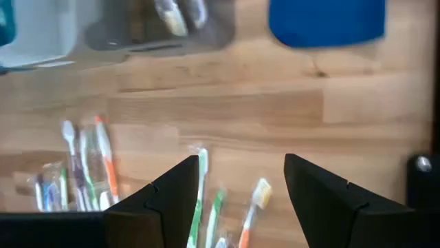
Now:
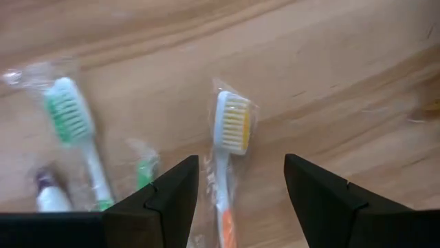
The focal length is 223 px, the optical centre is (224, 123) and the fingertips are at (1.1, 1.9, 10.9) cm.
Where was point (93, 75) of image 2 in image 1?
[215, 150]
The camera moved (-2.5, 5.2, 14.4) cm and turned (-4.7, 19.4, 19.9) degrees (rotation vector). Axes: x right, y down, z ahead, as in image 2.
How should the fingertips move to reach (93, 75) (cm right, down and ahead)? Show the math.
Same point in image 1: (215, 150)
Lens distortion: small
Corrected for the turn = (215, 150) rotated by (4.7, -19.4, -19.9) degrees = (145, 148)
Parallax in y = 148 - 75 = 73 px
Pixels from centre = 148 - 123 = 25 px
Depth = (focal length * move down - pixels from centre * move ahead) / parallax = (223 * 5.2 - 25 * 14.4) / 73 = (1159.6 - 360) / 73 = 799.6 / 73 = 11.0 cm
Right of the camera = (x - centre x) * depth / focal length = (93 - 224) * 11.0 / 223 = -6.5 cm
Down from the camera = (y - centre y) * depth / focal length = (75 - 123) * 11.0 / 223 = -2.4 cm
Offset = (right, down, depth) - fingertips = (-6.5, -2.4, 11.0) - (1.1, 1.9, 10.9) = (-7.6, -4.3, 0.1) cm
Between the fingers? no
